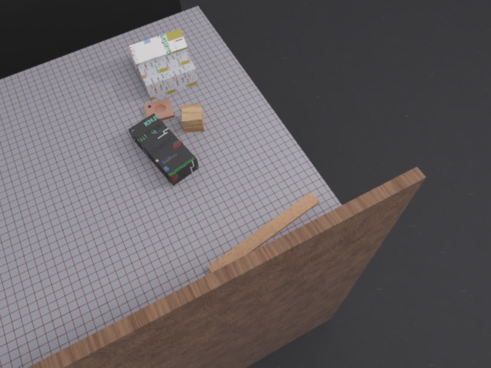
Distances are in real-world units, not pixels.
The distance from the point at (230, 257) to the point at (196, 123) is 0.321 m.
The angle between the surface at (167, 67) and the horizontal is 0 deg.
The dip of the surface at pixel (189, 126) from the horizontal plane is 90 deg.
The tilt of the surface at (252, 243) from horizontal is 1 deg.
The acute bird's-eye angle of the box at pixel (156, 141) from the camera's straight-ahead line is 36 deg.
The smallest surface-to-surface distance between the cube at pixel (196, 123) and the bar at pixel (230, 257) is 0.276 m.
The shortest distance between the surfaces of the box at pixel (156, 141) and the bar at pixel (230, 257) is 0.196 m.
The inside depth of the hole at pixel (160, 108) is 0.007 m.
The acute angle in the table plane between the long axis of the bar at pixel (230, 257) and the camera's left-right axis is 37 deg.
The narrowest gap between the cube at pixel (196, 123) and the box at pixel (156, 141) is 0.032 m.
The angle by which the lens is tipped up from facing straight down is 29 deg.
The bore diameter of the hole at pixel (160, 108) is 0.028 m.
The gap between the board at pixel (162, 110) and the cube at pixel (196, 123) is 0.023 m.
